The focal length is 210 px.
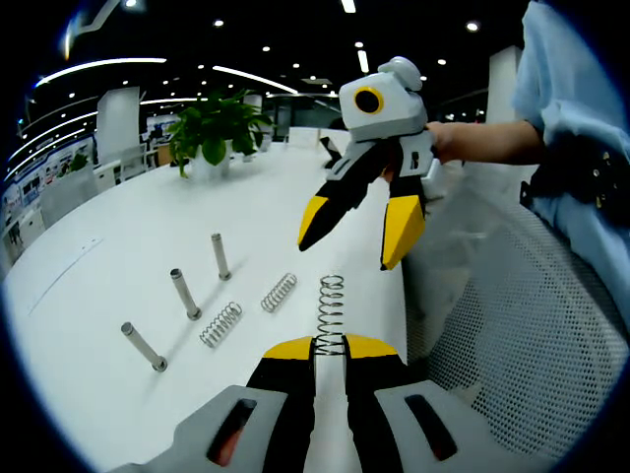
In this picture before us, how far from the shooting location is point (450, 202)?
262mm

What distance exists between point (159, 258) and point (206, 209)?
18.6cm

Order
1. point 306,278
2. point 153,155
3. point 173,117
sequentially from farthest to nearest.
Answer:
point 173,117 > point 153,155 > point 306,278

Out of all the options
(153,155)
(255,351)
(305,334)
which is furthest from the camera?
(153,155)

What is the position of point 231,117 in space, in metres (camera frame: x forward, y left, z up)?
(0.485, 0.265, 0.348)

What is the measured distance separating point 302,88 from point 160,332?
251.93 inches

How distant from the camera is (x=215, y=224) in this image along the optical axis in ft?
1.15

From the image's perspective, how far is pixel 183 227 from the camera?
1.095 feet

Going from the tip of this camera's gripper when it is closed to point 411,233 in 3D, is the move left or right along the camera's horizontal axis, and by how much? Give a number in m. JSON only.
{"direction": "right", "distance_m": 0.054}

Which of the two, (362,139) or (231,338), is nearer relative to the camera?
(231,338)

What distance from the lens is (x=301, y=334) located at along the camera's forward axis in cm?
18.4

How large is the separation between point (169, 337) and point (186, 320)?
0.03m

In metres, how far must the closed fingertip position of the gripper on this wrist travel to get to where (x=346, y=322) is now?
0.09

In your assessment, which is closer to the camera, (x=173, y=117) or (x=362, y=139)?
(x=362, y=139)

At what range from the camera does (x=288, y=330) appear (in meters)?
0.19

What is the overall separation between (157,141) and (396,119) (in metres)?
5.99

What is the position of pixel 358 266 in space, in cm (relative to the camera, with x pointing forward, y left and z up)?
(28.6, -4.8, -3.8)

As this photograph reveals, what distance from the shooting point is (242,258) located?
277 mm

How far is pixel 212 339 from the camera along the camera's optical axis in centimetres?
16.3

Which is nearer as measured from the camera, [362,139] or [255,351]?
[255,351]

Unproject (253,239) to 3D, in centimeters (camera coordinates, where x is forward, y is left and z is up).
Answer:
(32.0, 11.2, -0.1)

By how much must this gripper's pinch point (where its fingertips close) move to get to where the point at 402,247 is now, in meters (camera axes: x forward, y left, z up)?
(0.009, -0.045, 0.053)

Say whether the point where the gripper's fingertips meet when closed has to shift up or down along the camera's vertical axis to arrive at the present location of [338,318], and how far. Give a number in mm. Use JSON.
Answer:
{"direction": "down", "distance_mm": 23}

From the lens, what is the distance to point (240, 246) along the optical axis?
0.30 metres

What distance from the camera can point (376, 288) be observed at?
0.820ft

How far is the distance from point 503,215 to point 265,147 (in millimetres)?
1262

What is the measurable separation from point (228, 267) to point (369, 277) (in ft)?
0.61
